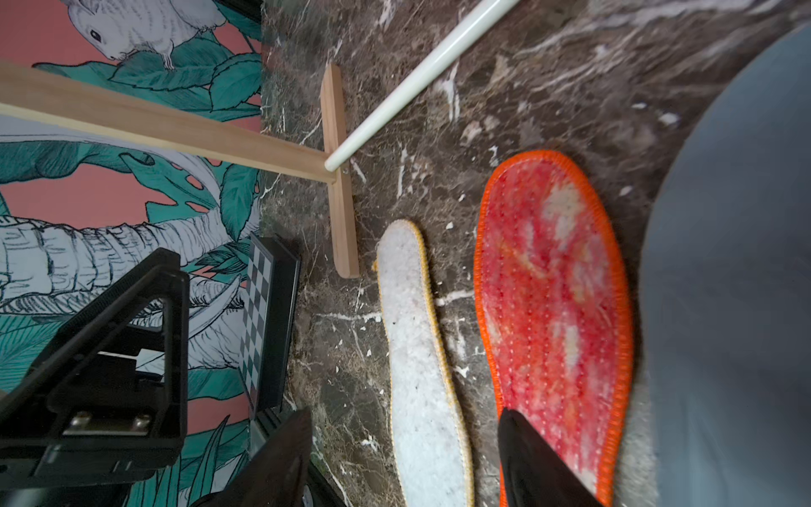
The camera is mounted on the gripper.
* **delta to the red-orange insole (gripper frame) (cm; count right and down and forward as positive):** 7.5, -0.4, 5.6
